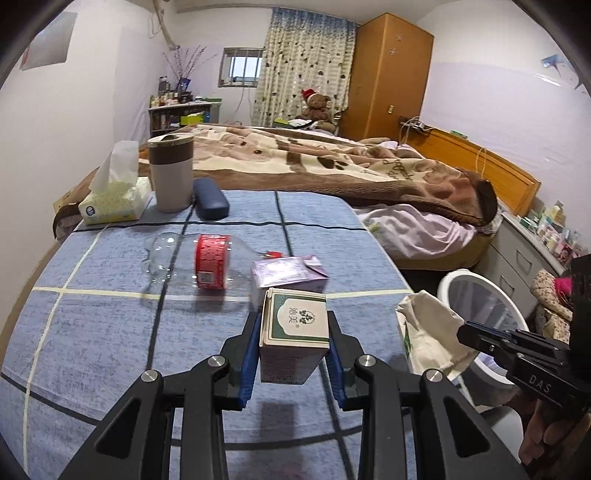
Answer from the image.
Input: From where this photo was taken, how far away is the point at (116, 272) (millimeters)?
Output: 236 mm
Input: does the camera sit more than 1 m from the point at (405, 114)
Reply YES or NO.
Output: YES
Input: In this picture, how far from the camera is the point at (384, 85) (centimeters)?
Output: 149.1 cm
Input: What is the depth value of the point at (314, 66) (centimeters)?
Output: 190.2 cm
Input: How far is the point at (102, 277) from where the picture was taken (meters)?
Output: 0.222 m
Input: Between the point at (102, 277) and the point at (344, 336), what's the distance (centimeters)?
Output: 30.4 cm
